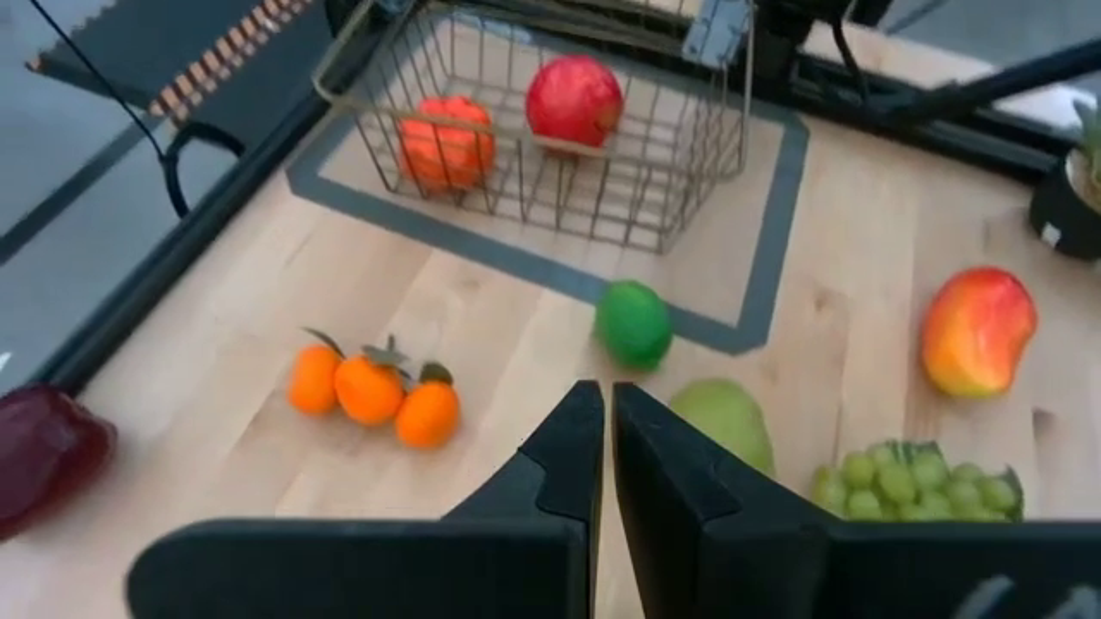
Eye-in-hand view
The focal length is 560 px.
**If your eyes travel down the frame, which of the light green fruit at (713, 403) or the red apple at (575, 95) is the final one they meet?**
the light green fruit

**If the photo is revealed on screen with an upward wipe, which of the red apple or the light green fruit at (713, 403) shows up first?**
the light green fruit

